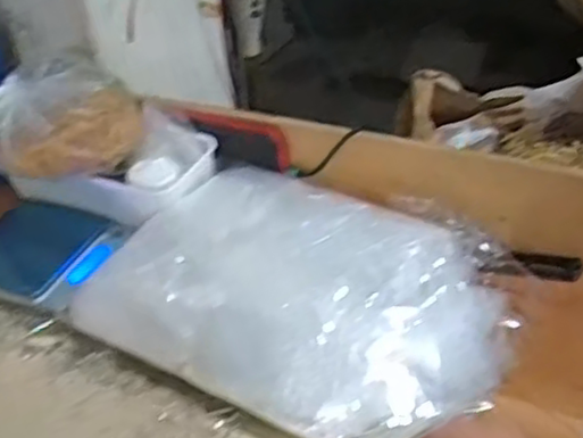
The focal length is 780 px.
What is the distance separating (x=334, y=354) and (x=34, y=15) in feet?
1.439

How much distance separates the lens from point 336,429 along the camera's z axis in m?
0.483

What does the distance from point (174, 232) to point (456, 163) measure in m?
0.229

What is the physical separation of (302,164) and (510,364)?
24.2 cm

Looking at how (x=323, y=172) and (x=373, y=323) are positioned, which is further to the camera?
(x=323, y=172)

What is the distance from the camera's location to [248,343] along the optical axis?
0.517 m

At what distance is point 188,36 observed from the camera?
84.2 cm

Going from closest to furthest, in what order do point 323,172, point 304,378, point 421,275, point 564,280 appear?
point 304,378
point 421,275
point 564,280
point 323,172

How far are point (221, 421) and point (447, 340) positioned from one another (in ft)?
0.526

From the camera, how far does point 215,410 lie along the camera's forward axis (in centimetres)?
52.7

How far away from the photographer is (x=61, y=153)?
635 mm

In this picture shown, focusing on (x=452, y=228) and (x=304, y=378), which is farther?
(x=452, y=228)

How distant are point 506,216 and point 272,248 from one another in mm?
191

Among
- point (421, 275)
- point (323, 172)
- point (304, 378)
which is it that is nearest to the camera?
point (304, 378)

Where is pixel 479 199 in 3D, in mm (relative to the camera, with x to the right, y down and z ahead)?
(151, -15, 619)

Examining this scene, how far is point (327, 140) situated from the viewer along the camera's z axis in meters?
0.654

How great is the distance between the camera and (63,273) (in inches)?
25.19

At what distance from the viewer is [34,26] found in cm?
72.8

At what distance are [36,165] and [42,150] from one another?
0.014m

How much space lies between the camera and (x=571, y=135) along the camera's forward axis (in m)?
1.071

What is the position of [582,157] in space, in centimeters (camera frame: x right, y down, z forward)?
(39.1, -8.2, 103.4)

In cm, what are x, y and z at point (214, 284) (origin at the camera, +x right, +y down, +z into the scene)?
(-5.5, 4.7, 55.7)

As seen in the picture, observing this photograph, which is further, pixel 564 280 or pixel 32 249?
pixel 32 249
